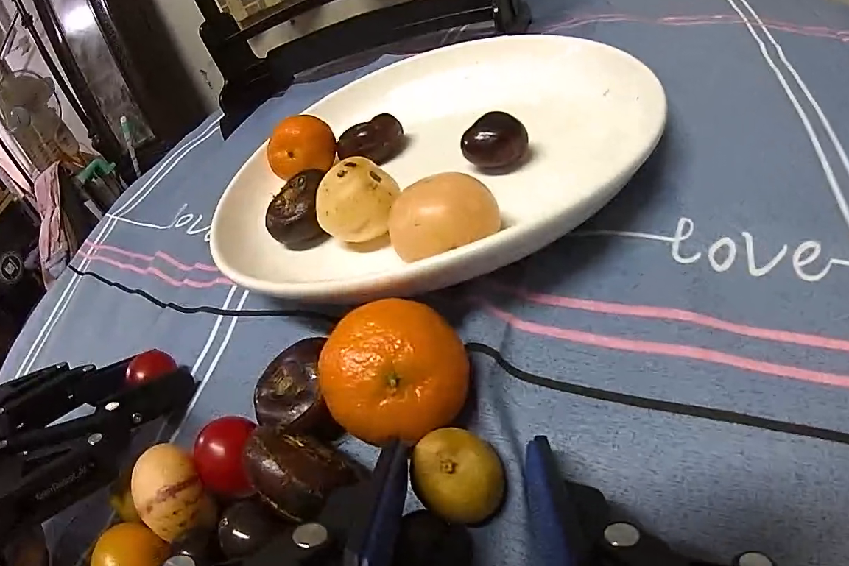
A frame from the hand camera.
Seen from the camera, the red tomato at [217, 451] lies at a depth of 13.8 centimeters.
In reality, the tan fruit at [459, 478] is 2.8 centimeters wide.
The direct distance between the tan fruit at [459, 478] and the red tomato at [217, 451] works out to 9.0 centimeters.
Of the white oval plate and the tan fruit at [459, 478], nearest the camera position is the tan fruit.
